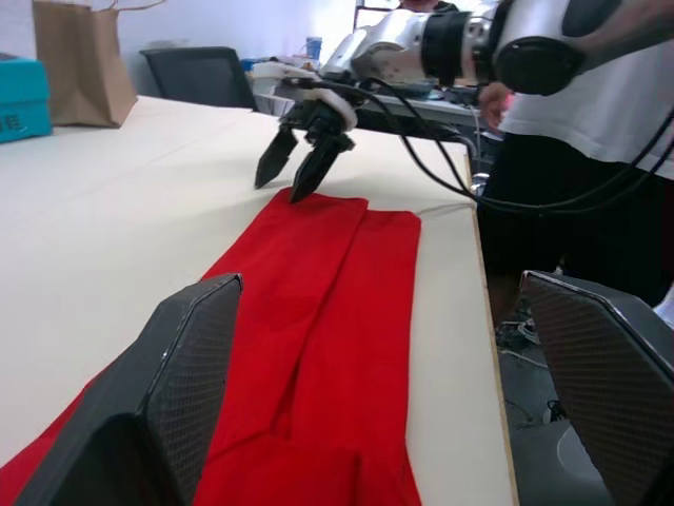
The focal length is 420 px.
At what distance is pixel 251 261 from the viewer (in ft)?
1.073

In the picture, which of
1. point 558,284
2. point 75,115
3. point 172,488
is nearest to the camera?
point 172,488

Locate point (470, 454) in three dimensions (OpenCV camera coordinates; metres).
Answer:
(0.067, 0.101, 0.204)

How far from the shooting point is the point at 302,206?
431 mm

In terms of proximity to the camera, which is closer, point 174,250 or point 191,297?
point 191,297

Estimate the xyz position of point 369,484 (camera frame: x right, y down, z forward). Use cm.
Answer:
(1.4, 9.9, 17.6)

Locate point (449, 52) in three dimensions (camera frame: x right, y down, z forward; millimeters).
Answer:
(105, -185, 382)

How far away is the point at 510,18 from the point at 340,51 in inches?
6.59

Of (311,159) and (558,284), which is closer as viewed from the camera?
(558,284)

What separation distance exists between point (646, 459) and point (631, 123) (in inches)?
26.66

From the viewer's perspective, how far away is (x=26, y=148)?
533mm

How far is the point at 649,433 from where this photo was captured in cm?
6.1

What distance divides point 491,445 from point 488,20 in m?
0.343

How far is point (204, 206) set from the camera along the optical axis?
42.2cm

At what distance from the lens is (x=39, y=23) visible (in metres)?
0.552

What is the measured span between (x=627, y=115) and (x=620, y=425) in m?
0.671

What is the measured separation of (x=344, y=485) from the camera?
0.174 meters

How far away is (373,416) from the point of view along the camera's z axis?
0.208 metres

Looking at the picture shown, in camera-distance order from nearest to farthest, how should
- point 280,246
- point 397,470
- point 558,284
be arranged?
point 558,284 → point 397,470 → point 280,246

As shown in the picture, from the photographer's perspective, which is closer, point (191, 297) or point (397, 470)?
point (191, 297)

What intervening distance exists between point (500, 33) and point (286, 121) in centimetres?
21.6

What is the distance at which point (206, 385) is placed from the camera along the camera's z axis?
75 mm
